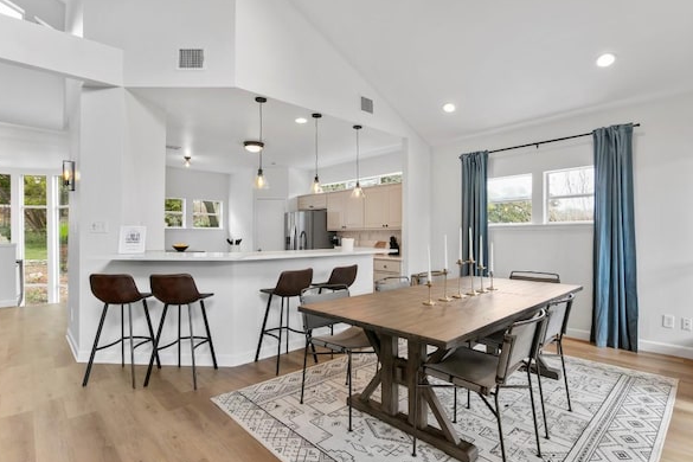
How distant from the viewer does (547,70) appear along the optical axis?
3.77m

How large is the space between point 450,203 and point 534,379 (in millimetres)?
2921

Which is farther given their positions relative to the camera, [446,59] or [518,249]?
[518,249]

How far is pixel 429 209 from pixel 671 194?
110 inches

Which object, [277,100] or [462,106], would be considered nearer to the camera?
[277,100]

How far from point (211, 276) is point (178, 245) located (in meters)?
0.73

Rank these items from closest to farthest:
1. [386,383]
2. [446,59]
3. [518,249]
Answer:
[386,383] < [446,59] < [518,249]

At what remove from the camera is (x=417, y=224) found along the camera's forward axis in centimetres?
538

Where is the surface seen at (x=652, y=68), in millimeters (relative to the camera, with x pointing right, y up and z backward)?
(2933, 1566, -3451)

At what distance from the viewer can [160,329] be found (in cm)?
307

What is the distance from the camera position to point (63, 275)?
7.79 m

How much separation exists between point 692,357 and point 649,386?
3.81 feet

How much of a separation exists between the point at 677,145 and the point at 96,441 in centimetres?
552

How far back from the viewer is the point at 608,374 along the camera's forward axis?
10.4ft

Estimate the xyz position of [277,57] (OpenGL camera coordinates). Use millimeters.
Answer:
(-706, 1778, -3629)

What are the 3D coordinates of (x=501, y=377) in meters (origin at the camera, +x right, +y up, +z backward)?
(0.79, -0.74, -1.83)

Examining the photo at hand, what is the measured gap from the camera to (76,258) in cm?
363

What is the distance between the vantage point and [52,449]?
2060 millimetres

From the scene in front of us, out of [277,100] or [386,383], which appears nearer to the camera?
[386,383]

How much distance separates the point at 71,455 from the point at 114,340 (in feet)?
5.22

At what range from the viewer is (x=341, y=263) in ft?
14.3

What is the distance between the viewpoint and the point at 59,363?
3411 mm

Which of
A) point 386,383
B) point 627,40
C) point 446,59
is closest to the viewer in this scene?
point 386,383
